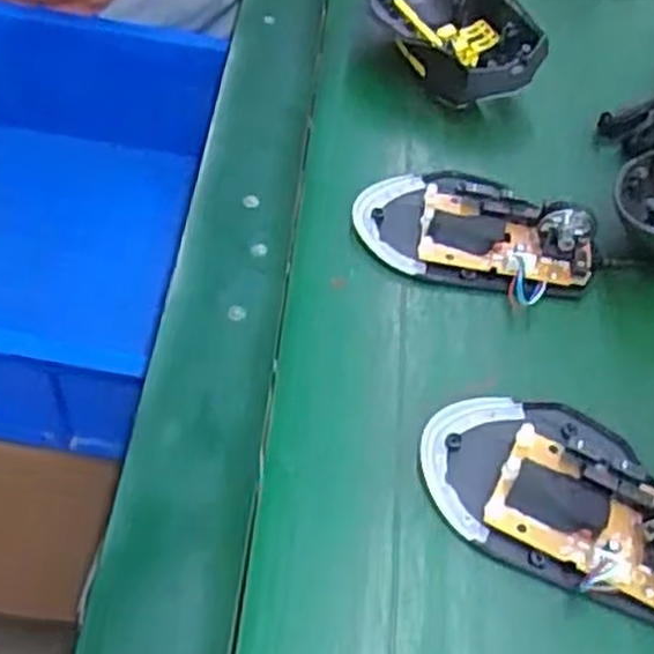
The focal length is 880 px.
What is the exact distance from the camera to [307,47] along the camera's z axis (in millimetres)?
504

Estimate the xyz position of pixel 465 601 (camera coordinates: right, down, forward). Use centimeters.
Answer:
(4.9, 9.7, 31.6)

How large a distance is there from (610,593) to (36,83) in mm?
775

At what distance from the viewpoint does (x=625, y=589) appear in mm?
314

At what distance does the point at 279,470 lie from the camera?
348 mm

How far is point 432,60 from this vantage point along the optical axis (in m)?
0.47

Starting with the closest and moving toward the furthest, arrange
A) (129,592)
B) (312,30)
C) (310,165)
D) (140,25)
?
(129,592) < (310,165) < (312,30) < (140,25)

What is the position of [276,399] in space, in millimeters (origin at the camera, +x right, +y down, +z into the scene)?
(-21, 30, 366)

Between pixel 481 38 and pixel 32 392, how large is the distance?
0.40 m

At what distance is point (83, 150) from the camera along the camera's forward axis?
93.0 centimetres

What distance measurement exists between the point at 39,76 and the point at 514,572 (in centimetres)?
74.8

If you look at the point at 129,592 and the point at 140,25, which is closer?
the point at 129,592

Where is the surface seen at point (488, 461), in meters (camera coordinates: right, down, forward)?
(0.062, 0.051, 0.340)

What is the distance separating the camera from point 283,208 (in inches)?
16.56

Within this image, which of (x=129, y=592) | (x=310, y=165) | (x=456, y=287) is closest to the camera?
(x=129, y=592)

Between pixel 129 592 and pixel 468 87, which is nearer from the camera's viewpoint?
pixel 129 592

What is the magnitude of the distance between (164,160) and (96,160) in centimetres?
7.4

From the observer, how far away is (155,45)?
83.1cm

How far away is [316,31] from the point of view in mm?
519

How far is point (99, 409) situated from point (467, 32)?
374 mm

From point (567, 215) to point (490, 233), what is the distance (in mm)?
37

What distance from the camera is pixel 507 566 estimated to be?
32.1 cm

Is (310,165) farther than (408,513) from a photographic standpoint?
Yes
